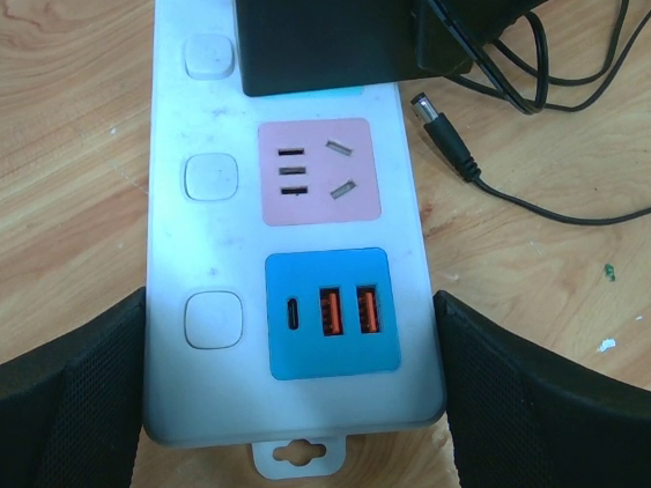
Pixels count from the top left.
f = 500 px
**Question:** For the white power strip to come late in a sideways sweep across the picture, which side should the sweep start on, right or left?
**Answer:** right

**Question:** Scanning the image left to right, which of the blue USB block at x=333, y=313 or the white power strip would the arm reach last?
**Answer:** the blue USB block

